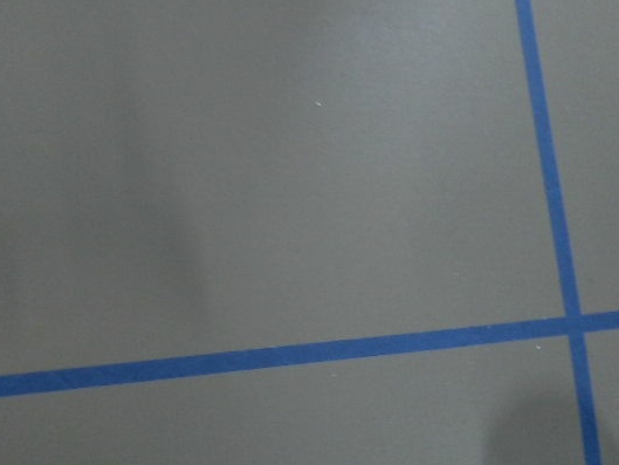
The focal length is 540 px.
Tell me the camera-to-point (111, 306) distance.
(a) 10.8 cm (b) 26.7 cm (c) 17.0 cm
(b) 26.7 cm
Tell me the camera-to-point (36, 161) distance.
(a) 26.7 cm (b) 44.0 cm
(a) 26.7 cm
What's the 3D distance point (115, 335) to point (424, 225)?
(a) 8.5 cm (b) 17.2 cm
(b) 17.2 cm
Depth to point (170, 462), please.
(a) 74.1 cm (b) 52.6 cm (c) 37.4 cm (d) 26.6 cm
(d) 26.6 cm
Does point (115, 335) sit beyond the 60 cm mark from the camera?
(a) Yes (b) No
(b) No
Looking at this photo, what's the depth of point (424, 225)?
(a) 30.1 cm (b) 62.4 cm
(a) 30.1 cm
